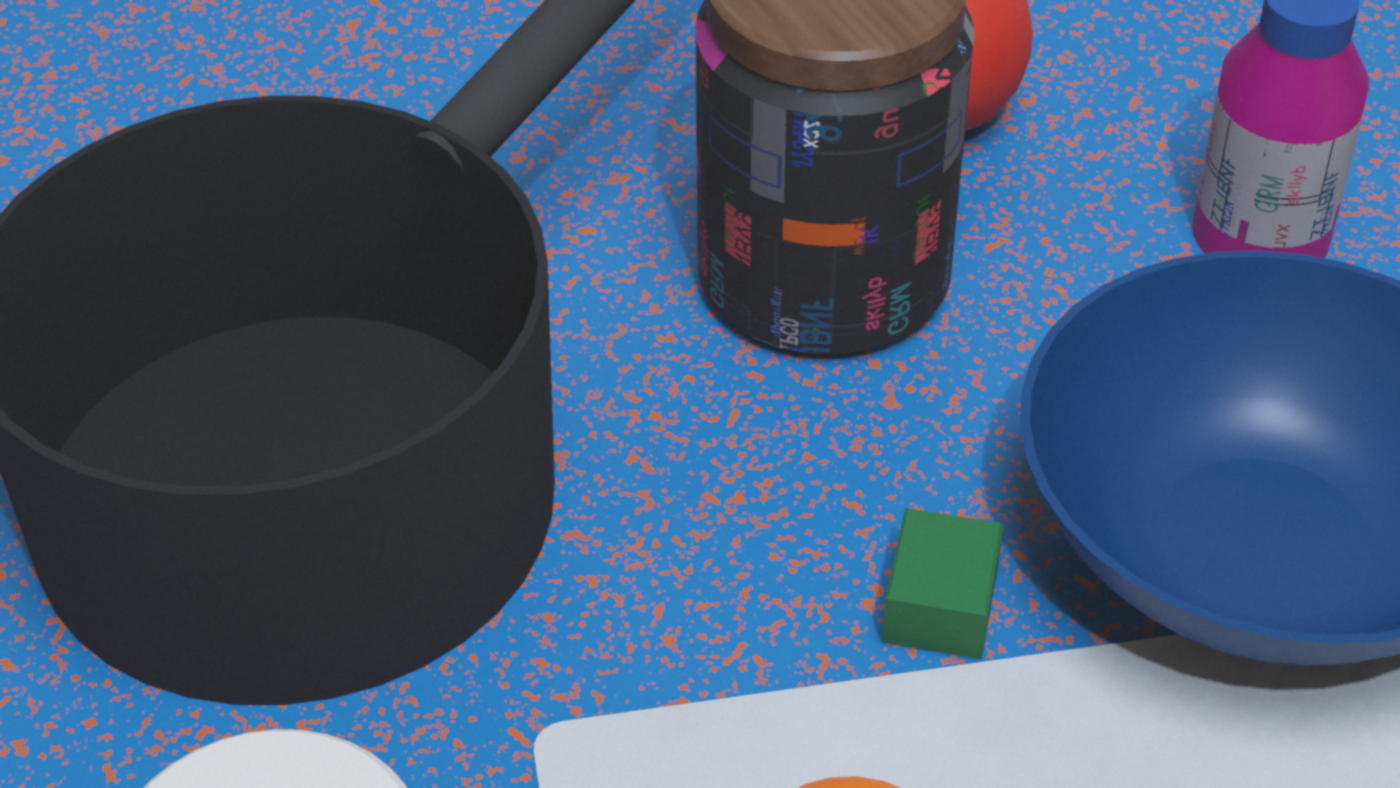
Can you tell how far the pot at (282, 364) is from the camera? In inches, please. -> 31.1in
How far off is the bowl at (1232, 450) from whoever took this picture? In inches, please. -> 29.8in
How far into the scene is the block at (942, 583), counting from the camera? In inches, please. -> 27.4in
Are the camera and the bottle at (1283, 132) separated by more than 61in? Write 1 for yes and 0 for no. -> 0
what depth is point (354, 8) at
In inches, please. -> 36.8in
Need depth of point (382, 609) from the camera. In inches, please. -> 26.6in
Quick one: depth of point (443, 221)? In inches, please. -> 29.8in
